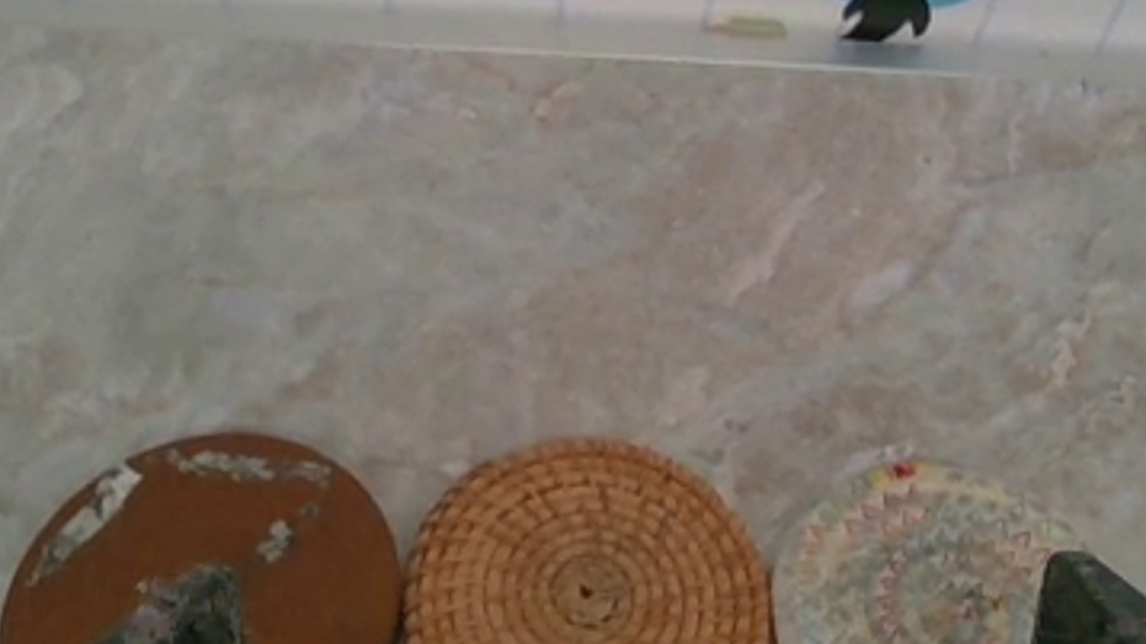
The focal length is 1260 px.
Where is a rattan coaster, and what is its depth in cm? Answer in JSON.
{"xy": [584, 597], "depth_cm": 36.8}
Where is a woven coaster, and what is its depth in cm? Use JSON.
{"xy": [904, 581], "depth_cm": 37.5}
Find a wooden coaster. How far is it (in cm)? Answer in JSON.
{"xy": [257, 507], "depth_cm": 37.1}
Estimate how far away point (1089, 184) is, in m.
0.513
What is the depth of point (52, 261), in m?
0.448
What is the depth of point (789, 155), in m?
0.513
